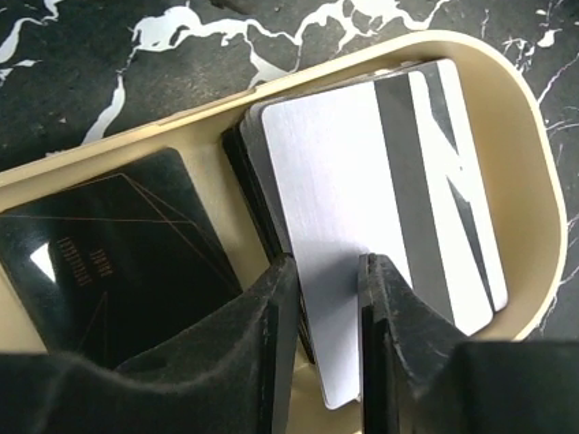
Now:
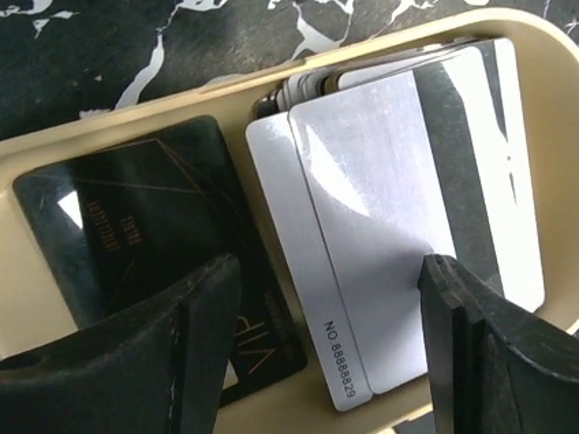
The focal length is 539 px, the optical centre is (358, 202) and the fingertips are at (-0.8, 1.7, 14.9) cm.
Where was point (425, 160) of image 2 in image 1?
[374, 173]
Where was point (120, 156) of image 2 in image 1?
[88, 192]
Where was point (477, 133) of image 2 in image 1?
[425, 146]
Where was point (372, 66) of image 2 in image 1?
[324, 91]
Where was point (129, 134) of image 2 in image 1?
[96, 169]
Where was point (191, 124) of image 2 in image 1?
[155, 157]
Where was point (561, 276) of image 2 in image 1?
[519, 277]
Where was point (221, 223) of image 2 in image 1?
[189, 250]
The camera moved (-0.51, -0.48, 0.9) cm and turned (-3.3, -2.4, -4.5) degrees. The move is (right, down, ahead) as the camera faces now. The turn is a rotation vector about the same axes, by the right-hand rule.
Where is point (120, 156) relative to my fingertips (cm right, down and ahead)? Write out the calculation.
Same point in image 1: (88, 192)
Lens distortion: small
With the camera's turn undone = (88, 192) rotated by (3.3, 2.4, 4.5) degrees = (117, 141)
Parallax in y = 141 - 156 = -15 px
Pixels from centre = 141 - 202 = -61 px
Depth = (focal length × move down - pixels from centre × move ahead) / parallax = (539 × (-0.48) - (-61) × 0.9) / (-15) = (-258.72 - (-54.9)) / (-15) = -203.82 / (-15) = 13.6 cm
Right of the camera = (x - centre x) × depth / focal length = (120 - 358) × 13.6 / 539 = -6.0 cm
Down from the camera = (y - centre y) × depth / focal length = (156 - 202) × 13.6 / 539 = -1.2 cm
From the fingertips = (right, down, depth) - fingertips = (-6.0, -1.2, 13.6) - (-0.8, 1.7, 14.9) = (-5.2, -2.9, -1.3) cm
If I closed now, would that point be between the fingertips? no
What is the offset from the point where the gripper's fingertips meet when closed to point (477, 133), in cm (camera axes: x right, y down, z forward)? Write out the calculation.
Same point in image 1: (425, 146)
Lens distortion: small
With the camera's turn undone = (425, 146) rotated by (3.3, 2.4, 4.5) degrees = (454, 120)
Parallax in x = 454 - 477 = -23 px
Pixels from centre = 454 - 358 = 96 px
Depth = (focal length × move right - pixels from centre × move ahead) / parallax = (539 × (-0.51) - 96 × 0.9) / (-23) = (-274.89 - 86.4) / (-23) = -361.29 / (-23) = 15.7 cm
Right of the camera = (x - centre x) × depth / focal length = (477 - 358) × 15.7 / 539 = 3.5 cm
Down from the camera = (y - centre y) × depth / focal length = (133 - 202) × 15.7 / 539 = -2.0 cm
From the fingertips = (right, down, depth) - fingertips = (3.5, -2.0, 15.7) - (-0.8, 1.7, 14.9) = (4.3, -3.7, 0.8) cm
If I closed now, would that point be between the fingertips? no
